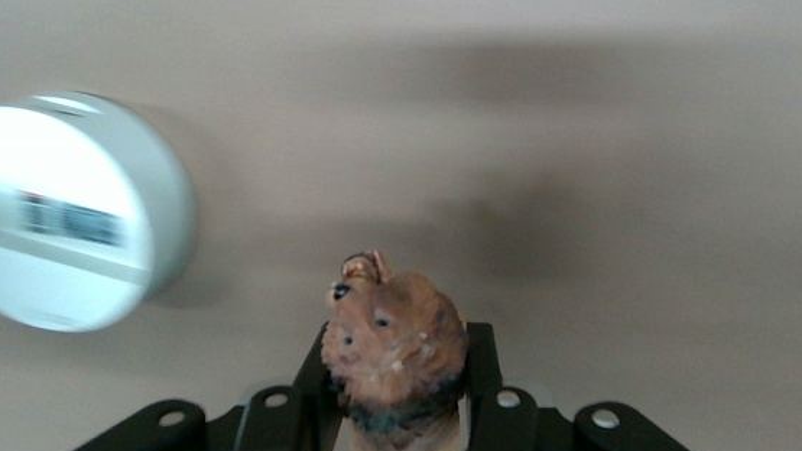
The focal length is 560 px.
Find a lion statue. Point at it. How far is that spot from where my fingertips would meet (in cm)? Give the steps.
Where the fingertips would meet: pixel (405, 355), depth ≈ 16.4 cm
Lion statue: pixel (395, 347), depth ≈ 12.4 cm
Ahead = object depth - fingertip depth = 12.4 - 16.4 = -4.0 cm
Right of the fingertips ≈ 0.0 cm
Down from the fingertips ≈ -1.7 cm
Total distance = √(ahead² + right² + down²) = √((-4.0)² + 0.0² + (-1.7)²) = 4.3 cm
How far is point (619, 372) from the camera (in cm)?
28.6
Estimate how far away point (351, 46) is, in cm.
25.9
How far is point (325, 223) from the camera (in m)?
0.286
